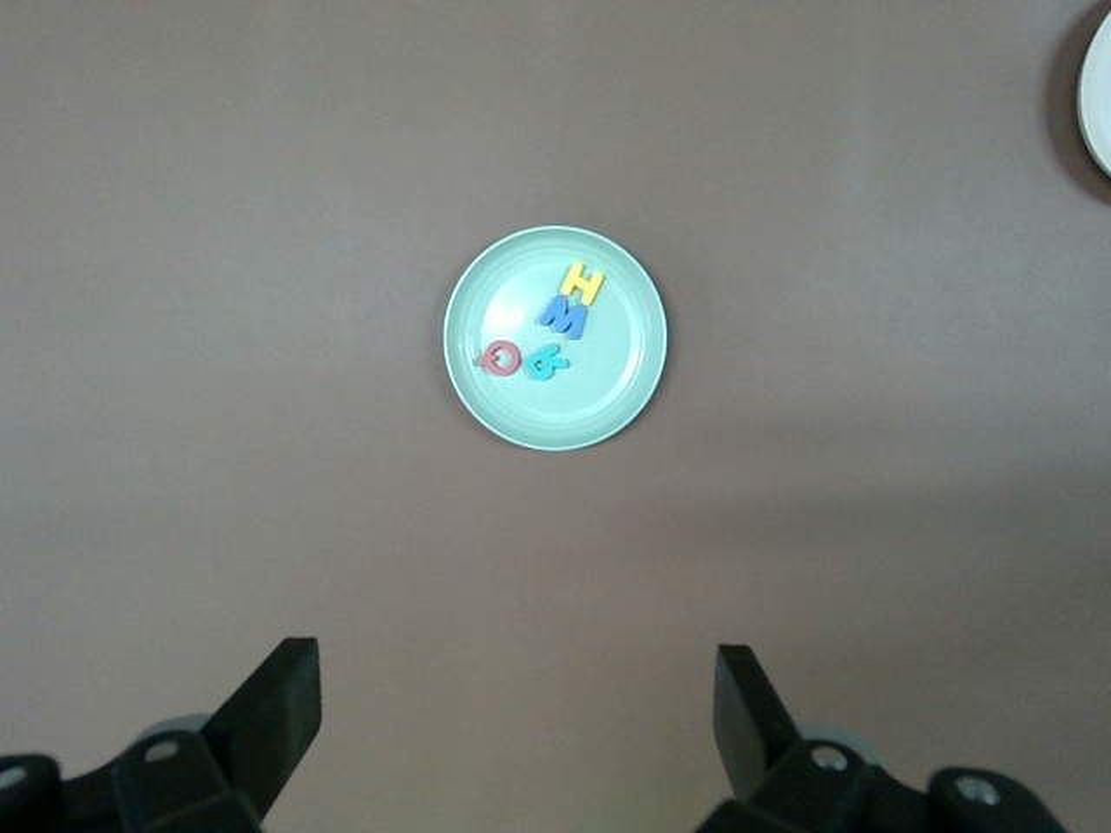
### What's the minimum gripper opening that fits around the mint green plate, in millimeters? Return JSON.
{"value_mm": 199}

